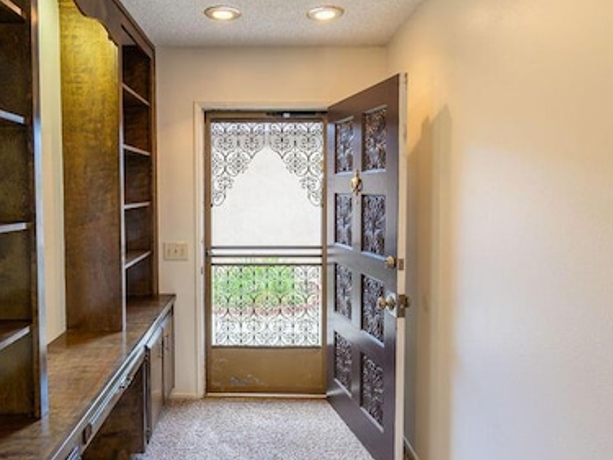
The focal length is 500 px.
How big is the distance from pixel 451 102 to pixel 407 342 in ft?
4.44

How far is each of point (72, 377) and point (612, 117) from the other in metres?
1.92

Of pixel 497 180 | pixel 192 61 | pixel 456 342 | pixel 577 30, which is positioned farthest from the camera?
pixel 192 61

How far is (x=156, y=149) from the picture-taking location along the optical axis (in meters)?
3.26

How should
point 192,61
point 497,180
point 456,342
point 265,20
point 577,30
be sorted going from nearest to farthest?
point 577,30, point 497,180, point 456,342, point 265,20, point 192,61

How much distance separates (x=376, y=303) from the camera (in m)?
2.81

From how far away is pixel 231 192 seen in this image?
11.5 feet

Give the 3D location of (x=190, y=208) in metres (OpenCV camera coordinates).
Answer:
(-0.79, -0.15, 3.33)

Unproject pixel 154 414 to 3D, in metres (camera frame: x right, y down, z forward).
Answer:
(-0.88, 1.06, 2.87)

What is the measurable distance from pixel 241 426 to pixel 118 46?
2328 mm

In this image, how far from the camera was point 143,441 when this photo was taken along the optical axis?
2685mm

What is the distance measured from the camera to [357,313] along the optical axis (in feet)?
9.92

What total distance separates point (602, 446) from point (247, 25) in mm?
2491

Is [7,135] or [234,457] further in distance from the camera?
[234,457]

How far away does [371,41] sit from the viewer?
10.6ft

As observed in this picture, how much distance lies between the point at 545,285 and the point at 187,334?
8.08ft

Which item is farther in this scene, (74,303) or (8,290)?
(74,303)

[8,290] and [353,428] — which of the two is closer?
[8,290]

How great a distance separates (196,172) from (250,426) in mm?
1658

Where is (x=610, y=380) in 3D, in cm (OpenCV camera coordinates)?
(73, 36, 132)

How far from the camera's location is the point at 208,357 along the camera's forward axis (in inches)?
142

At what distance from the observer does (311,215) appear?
3.58 metres

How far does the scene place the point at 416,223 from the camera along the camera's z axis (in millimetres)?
2673
